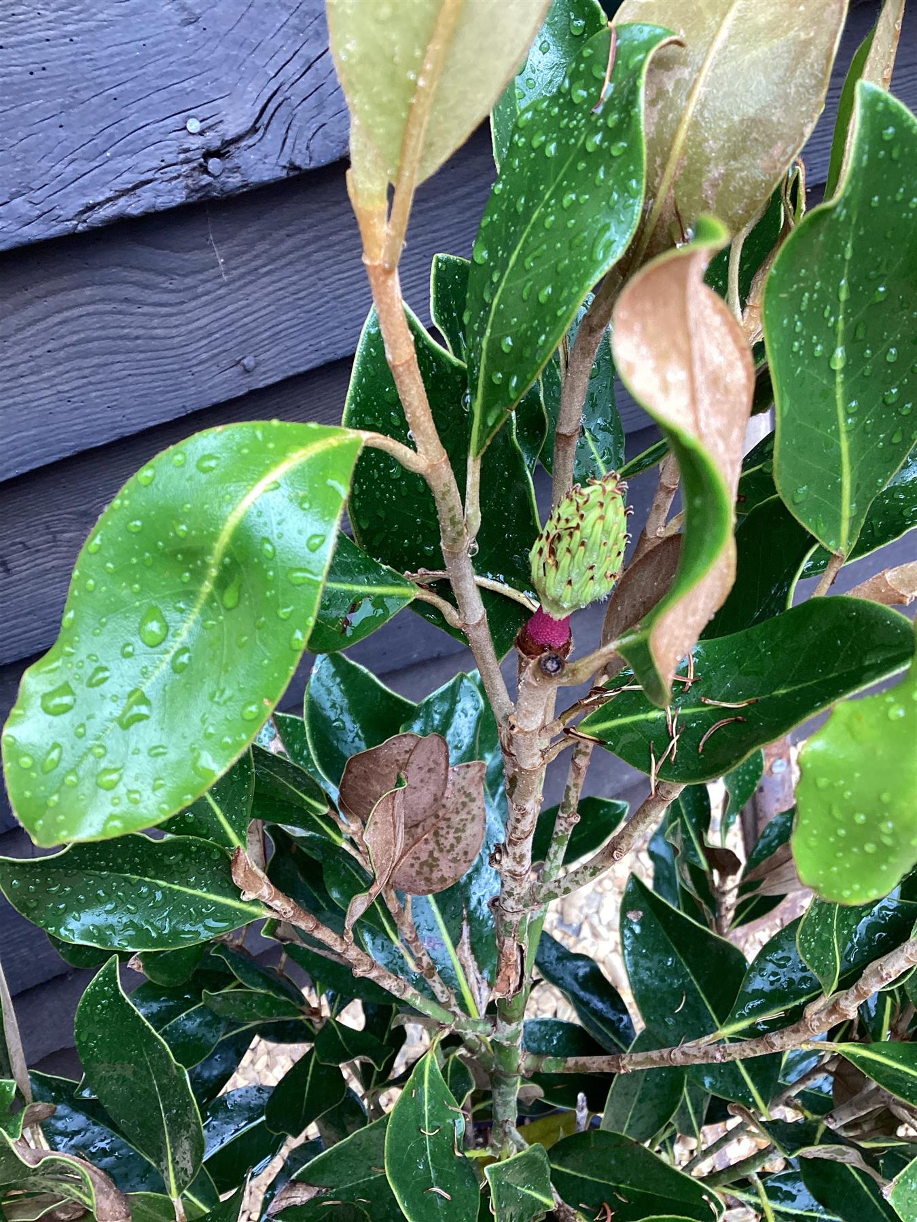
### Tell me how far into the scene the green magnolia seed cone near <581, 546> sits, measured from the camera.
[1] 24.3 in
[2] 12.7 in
[2]

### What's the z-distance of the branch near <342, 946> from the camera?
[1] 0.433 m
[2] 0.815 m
[1]

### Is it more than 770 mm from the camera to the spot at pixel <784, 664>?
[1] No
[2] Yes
[1]

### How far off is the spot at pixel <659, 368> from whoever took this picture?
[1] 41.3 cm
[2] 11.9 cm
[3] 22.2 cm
[3]

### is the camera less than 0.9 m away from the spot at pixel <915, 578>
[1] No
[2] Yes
[2]

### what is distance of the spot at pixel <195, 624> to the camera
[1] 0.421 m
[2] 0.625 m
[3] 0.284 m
[3]

